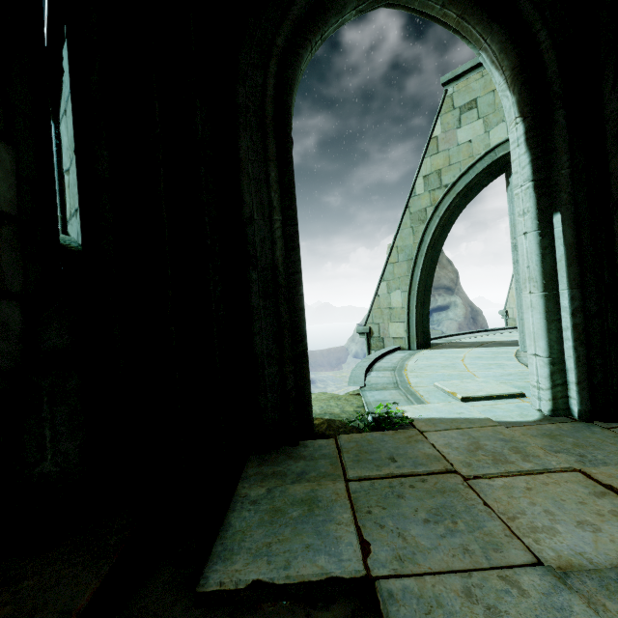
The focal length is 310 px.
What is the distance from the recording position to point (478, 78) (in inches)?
271

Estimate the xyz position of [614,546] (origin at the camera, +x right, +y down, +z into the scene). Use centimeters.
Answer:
(148, 115, 150)

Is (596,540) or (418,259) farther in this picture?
(418,259)

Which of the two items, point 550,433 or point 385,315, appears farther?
point 385,315

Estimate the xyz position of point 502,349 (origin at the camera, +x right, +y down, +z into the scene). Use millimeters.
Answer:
(4587, 949, 7320)

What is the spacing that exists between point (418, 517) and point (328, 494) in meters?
0.56

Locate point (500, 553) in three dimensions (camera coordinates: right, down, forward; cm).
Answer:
(92, 118, 148)

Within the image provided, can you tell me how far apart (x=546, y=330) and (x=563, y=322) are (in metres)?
0.18

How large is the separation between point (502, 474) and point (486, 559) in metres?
0.87

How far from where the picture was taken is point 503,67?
3256mm

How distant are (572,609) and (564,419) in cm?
243

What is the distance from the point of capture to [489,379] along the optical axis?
14.6 ft

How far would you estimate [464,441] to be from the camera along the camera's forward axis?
2.68 meters

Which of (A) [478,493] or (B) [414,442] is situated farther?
(B) [414,442]

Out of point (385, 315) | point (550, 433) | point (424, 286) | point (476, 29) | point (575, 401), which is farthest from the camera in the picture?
point (385, 315)

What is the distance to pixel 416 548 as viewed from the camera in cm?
155

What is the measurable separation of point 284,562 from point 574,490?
6.05 ft

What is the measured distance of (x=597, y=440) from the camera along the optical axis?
2.55 meters

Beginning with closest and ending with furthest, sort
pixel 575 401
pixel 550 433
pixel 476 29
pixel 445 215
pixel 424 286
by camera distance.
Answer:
pixel 550 433 < pixel 575 401 < pixel 476 29 < pixel 445 215 < pixel 424 286

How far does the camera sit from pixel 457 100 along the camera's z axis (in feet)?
23.7

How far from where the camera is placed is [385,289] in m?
8.78

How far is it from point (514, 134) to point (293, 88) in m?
2.40

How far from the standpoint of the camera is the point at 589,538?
5.12 ft
